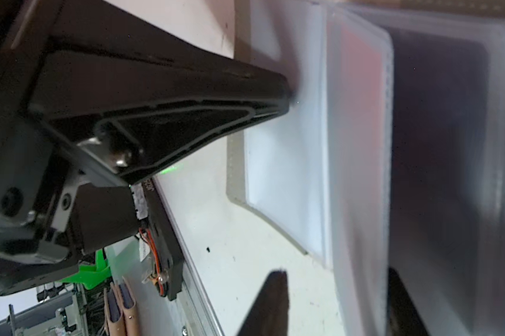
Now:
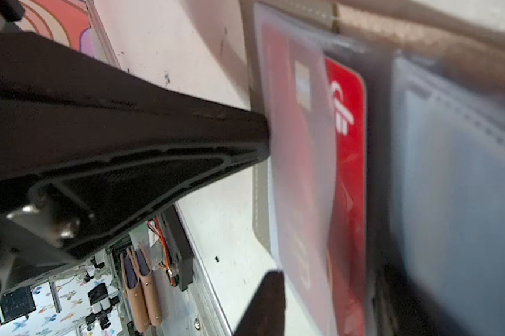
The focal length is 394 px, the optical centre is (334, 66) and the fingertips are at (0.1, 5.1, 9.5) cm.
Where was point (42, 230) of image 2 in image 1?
[103, 158]
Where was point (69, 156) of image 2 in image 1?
[125, 101]
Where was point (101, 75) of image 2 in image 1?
[150, 34]
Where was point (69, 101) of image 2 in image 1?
[123, 56]
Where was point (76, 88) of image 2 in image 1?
[129, 44]
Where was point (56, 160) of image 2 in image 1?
[115, 103]
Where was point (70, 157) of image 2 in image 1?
[125, 102]
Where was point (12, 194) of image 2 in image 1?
[81, 128]
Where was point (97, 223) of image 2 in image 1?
[145, 157]
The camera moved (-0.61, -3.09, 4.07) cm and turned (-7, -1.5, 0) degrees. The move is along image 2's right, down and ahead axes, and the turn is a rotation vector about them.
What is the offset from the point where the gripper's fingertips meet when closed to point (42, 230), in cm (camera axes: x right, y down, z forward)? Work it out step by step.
Same point in image 1: (103, 158)
Lens distortion: small
With the camera's turn undone = (103, 158) rotated by (7, 1.5, 0) degrees = (121, 107)
Parallax in y = 107 − 230 = -123 px
Pixels from centre = 107 − 66 = 41 px
Depth = (focal length × move down − pixels from centre × move ahead) / parallax = (394 × (-3.09) − 41 × 4.07) / (-123) = (-1217.46 − 166.87) / (-123) = -1384.33 / (-123) = 11.3 cm
Right of the camera ≈ -8.4 cm
Down from the camera ≈ 4.4 cm
Offset = (right, down, depth) − fingertips = (-8.4, 4.4, 11.3) − (0.1, 5.1, 9.5) = (-8.5, -0.7, 1.8) cm
Would the fingertips close on that exact spot? no
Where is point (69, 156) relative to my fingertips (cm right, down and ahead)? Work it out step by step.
Same point in image 1: (125, 101)
Lens distortion: small
With the camera's turn undone = (125, 101) rotated by (7, 1.5, 0) degrees = (139, 53)
Parallax in y = 53 − 156 = -103 px
Pixels from centre = 53 − 66 = -13 px
Depth = (focal length × move down − pixels from centre × move ahead) / parallax = (394 × (-3.09) − (-13) × 4.07) / (-103) = (-1217.46 − (-52.91)) / (-103) = -1164.55 / (-103) = 11.3 cm
Right of the camera ≈ -7.6 cm
Down from the camera ≈ 2.4 cm
Offset = (right, down, depth) − fingertips = (-7.6, 2.4, 11.3) − (0.1, 5.1, 9.5) = (-7.7, -2.7, 1.8) cm
Would the fingertips close on that exact spot? no
